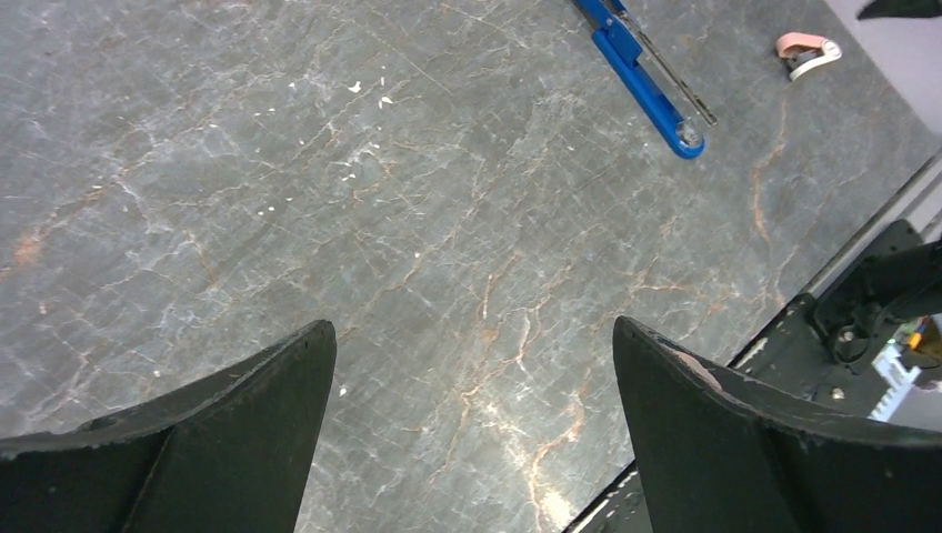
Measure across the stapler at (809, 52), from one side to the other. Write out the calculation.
Actual span ~ 4.2 cm
Edges: (800, 33), (817, 67)
Apparent span = sqrt((817 - 800)**2 + (67 - 33)**2) = 38 px
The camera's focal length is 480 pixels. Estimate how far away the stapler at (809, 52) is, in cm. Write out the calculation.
Depth = focal length * actual span / apparent span = 480 * 4.2 / 38 = 53.1 cm
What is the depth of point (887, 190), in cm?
52.6
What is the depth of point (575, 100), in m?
0.431
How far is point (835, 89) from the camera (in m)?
0.552
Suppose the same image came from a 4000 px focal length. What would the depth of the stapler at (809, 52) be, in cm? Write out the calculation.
Depth = focal length * actual span / apparent span = 4000 * 4.2 / 38 = 442.1 cm
